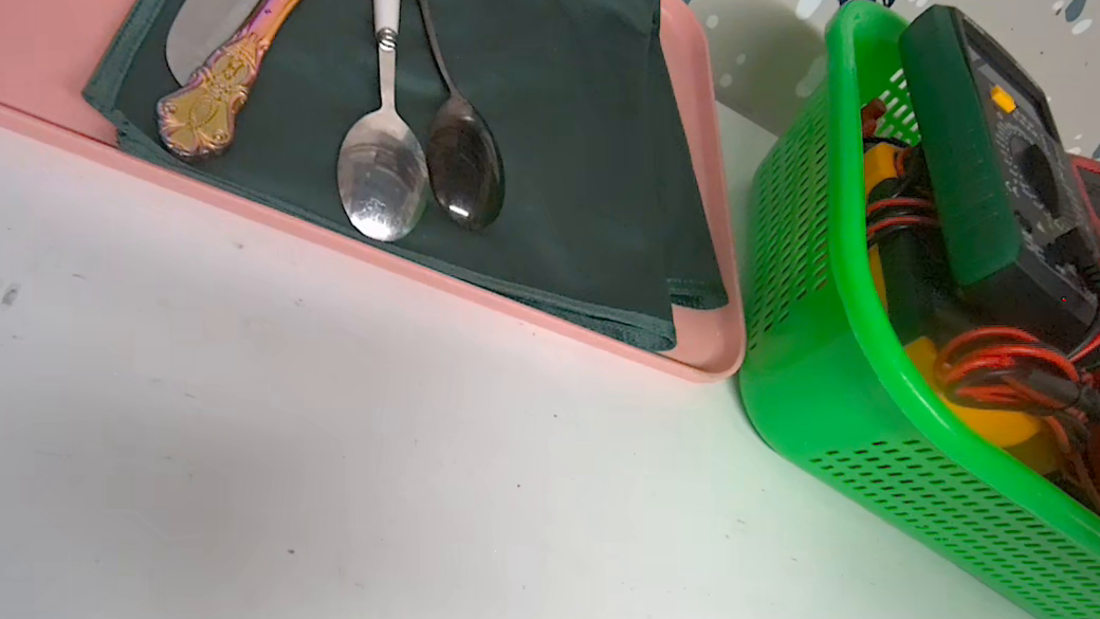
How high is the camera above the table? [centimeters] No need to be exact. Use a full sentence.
The lens's height over the table is 22 cm.
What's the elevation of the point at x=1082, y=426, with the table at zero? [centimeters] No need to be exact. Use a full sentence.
The point at x=1082, y=426 is 10 cm above the table.
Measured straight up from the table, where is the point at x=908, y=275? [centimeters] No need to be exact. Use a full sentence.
Measured up from the table, the point at x=908, y=275 is at 9 cm.
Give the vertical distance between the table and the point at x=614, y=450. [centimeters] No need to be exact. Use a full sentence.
The point at x=614, y=450 is 0 cm above the table.
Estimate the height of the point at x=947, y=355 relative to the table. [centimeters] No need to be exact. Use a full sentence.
Measured up from the table, the point at x=947, y=355 is at 10 cm.
